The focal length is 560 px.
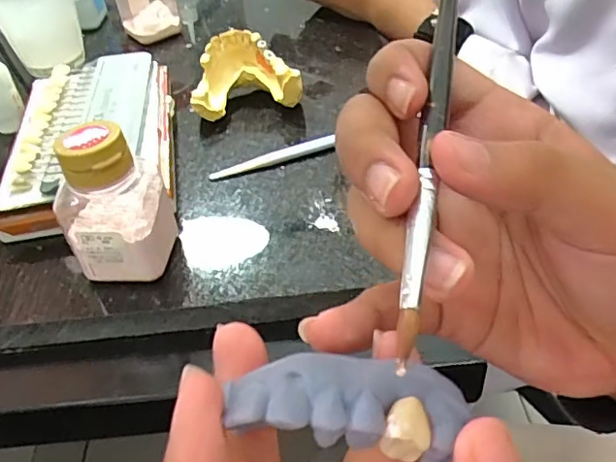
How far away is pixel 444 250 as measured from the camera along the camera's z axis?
0.401 ft

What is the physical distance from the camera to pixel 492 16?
42.8cm

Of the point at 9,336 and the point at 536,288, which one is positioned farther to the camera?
the point at 9,336

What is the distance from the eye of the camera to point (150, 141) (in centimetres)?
32.7

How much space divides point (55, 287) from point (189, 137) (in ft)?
0.436

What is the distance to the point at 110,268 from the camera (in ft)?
0.860

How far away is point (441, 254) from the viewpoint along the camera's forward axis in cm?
12.2

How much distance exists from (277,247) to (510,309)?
138 millimetres

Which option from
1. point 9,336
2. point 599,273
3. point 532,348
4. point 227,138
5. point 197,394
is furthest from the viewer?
point 227,138

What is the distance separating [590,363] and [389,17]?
35.6cm

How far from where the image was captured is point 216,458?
100 mm

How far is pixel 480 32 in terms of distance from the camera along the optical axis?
0.443m

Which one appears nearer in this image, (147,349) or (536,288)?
(536,288)

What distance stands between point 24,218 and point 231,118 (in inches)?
5.65

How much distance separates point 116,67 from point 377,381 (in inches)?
13.02

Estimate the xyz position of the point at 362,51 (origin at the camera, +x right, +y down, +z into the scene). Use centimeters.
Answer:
(4.3, -14.0, 43.7)

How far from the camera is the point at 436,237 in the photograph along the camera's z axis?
0.408 ft

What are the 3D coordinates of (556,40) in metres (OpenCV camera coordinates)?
(0.171, -0.131, 0.383)

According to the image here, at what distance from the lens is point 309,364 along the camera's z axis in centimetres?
11.2

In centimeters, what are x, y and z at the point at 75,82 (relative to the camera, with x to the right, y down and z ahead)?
(-15.4, -9.9, 36.9)

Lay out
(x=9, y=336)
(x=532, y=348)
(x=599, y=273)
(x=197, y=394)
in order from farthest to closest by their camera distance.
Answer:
1. (x=9, y=336)
2. (x=532, y=348)
3. (x=599, y=273)
4. (x=197, y=394)

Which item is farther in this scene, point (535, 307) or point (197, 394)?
point (535, 307)

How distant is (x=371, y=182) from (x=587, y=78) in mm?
303
